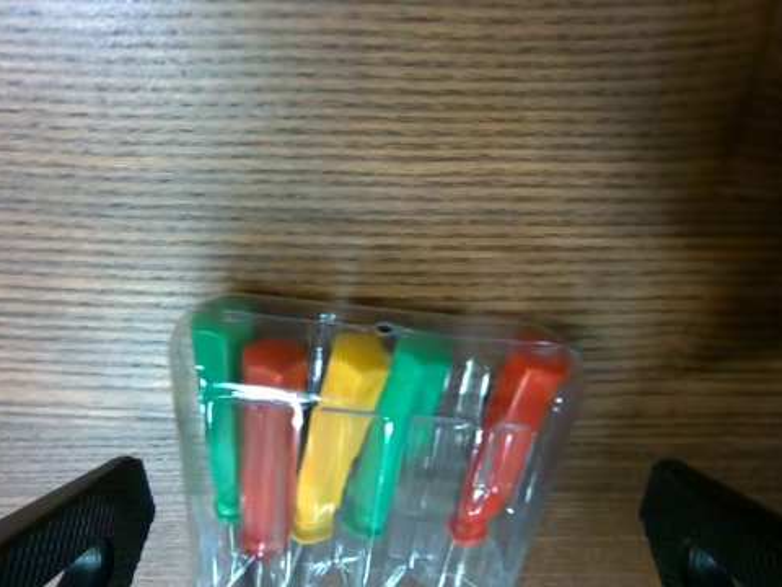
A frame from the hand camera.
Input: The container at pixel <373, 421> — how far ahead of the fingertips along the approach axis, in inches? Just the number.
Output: 0.5
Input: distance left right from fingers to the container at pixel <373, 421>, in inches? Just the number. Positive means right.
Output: -0.2
